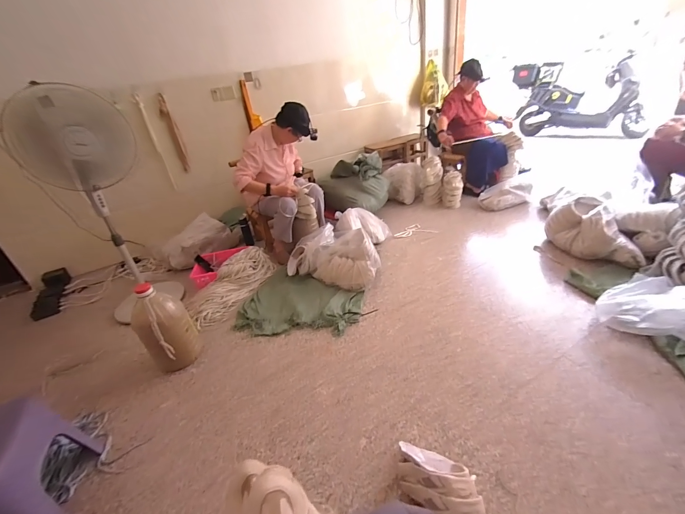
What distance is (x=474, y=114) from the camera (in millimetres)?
2395

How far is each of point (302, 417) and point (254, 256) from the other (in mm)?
979

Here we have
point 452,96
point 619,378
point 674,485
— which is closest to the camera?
point 674,485

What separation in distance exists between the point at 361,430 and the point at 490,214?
1.741 meters

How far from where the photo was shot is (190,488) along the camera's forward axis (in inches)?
35.69

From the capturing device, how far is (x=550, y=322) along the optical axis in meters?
1.272

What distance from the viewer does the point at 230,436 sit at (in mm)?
1039

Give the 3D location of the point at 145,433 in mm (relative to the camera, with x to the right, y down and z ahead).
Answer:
(-699, 627, 1070)

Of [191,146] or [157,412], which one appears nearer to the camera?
[157,412]

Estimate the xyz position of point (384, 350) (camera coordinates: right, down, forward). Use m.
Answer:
(0.175, 0.391, 1.255)

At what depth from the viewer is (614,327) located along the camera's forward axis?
44.67 inches

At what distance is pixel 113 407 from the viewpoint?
1.137 meters

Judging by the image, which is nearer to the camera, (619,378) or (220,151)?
(619,378)

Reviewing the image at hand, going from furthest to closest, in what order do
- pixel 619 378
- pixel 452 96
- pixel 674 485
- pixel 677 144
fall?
pixel 452 96 → pixel 677 144 → pixel 619 378 → pixel 674 485

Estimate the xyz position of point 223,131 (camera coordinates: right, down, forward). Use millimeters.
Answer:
(-847, -889, 2140)

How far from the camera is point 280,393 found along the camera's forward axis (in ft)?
3.805

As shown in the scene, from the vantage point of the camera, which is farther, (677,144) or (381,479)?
(677,144)

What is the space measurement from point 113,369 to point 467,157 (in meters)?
2.631

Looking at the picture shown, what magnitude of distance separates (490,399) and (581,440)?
25.0cm

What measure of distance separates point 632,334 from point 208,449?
5.211ft

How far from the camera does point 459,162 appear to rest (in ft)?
8.279

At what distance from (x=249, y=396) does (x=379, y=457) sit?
0.534 m

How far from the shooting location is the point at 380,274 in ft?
5.570
